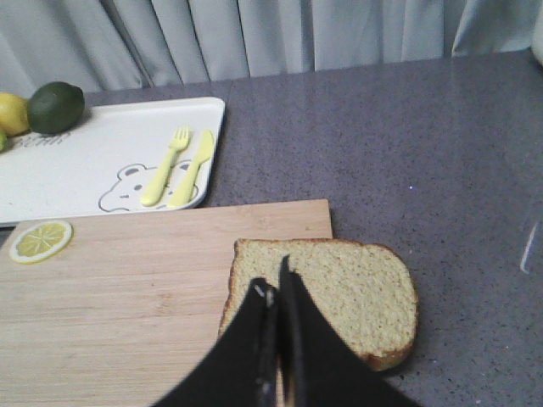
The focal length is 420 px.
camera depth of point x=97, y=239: 412 millimetres
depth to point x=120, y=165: 536 millimetres
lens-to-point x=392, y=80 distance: 645 millimetres
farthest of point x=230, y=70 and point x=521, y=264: point x=230, y=70
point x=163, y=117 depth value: 625 millimetres
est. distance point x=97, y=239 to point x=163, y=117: 266 millimetres
